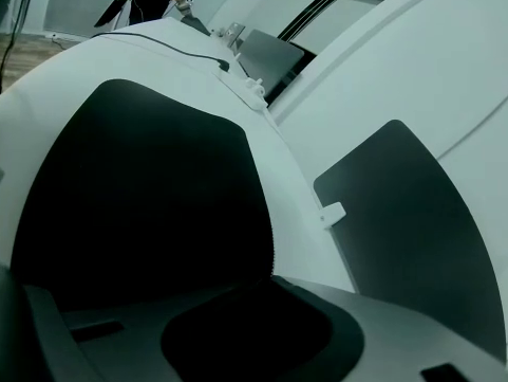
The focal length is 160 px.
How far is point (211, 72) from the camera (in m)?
0.439
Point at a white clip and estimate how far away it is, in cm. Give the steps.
Location: (334, 213)
Edge pixels: (321, 220), (344, 209)
Apparent size = sqrt((344 - 321)**2 + (220 - 209)**2) = 25 px
Physical size ~ 5.3 cm
Distance = focal length * physical size / apparent size = 160 * 5.3 / 25 = 33.9 cm
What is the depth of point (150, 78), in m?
0.226
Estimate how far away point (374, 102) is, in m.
0.379
